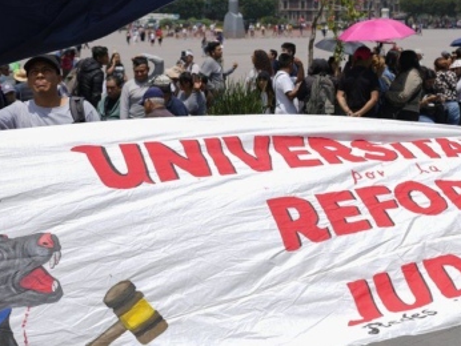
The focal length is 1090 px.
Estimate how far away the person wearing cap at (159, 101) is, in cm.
684.4
